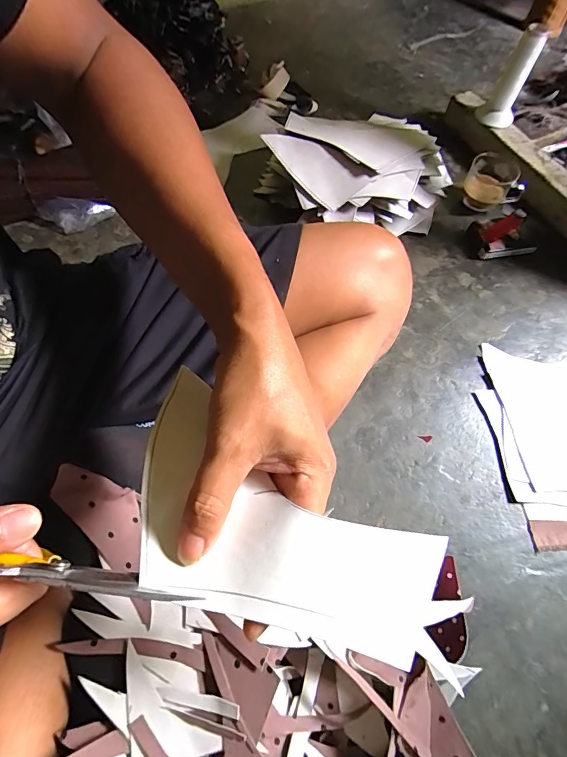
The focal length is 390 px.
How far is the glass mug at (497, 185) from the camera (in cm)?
64.6
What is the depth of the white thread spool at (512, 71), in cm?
63.0
